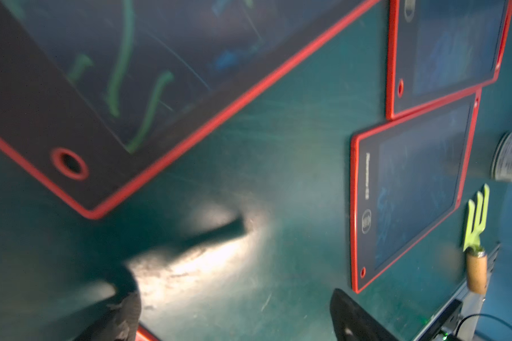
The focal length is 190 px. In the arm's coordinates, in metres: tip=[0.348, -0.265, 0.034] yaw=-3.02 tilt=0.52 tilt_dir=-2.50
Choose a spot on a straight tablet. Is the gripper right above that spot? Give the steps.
Straight tablet: pixel (410, 155)
Going straight down, the gripper lands at: (220, 267)
Offset right in the picture ≈ 0.193 m
Offset up in the picture ≈ 0.053 m
Picture right, in the arm's axes = (cos(yaw), sin(yaw)) = (cos(-3.02), sin(-3.02)) = (-0.993, -0.121)
Picture up, in the arm's axes = (-sin(yaw), cos(yaw)) = (0.121, -0.993)
Move = offset right * picture right + offset up * picture up = 0.193 * (-0.993, -0.121) + 0.053 * (0.121, -0.993) = (-0.185, -0.076) m
Goal = tip + move = (0.348, -0.265) + (-0.185, -0.076) = (0.163, -0.341) m
Length of the move = sqrt((-0.185)^2 + (-0.076)^2) = 0.200 m
Lined up (within 0.02 m)? 0.200 >= 0.02, so no
